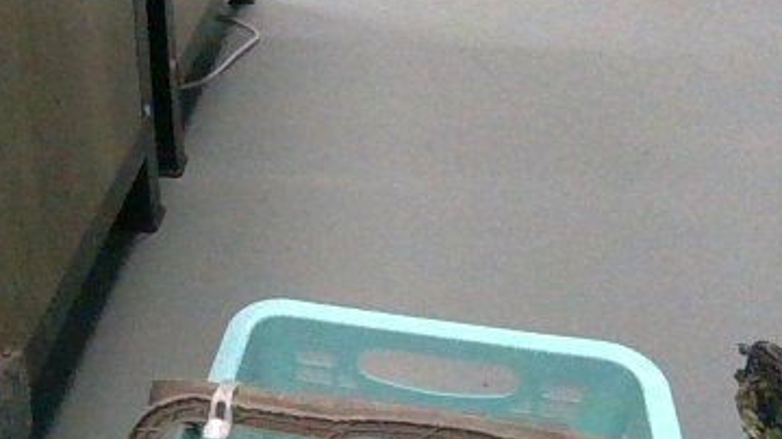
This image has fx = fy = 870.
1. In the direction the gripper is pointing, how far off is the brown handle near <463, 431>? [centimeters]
18.9 cm
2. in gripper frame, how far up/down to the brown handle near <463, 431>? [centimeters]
down by 20.2 cm
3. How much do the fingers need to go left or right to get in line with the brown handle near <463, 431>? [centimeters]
right by 6.6 cm
